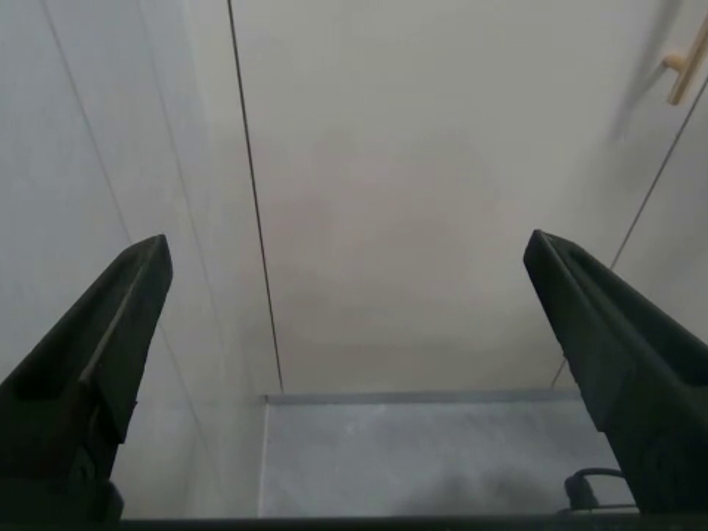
The distance from the camera to point 509,291 is 58.2 centimetres.
Depth-wise, of point 272,151 and point 149,432, the nearer is point 149,432.
The depth at point 52,24 is 15.8 centimetres.
A string stretched from point 547,160 to point 509,291 would measure 18.0 centimetres.
